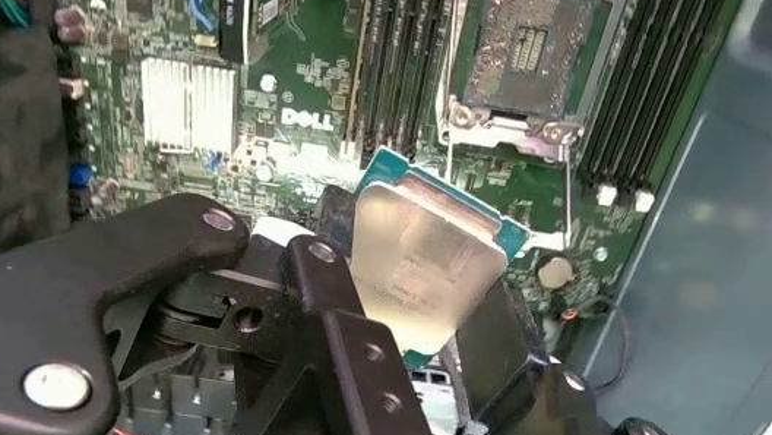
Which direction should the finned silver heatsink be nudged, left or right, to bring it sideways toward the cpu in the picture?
right
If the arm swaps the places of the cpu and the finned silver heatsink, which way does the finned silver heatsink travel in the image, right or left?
right
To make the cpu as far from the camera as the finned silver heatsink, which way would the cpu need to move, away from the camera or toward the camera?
away from the camera
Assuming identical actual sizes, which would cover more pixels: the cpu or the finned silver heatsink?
the cpu
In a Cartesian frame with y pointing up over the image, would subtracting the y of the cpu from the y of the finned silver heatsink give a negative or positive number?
positive
